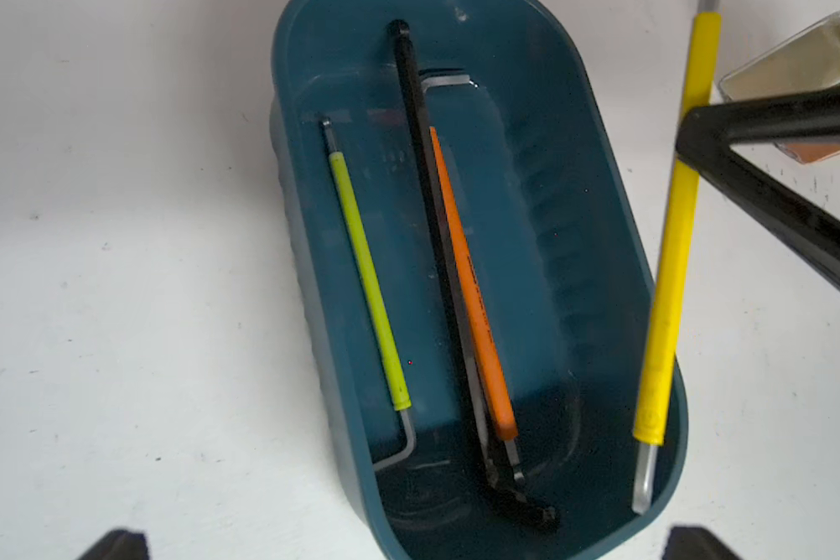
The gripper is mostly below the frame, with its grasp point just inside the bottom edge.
Measured at the fingertips, my distance to the storage box at (589, 156) is 233 millimetres.
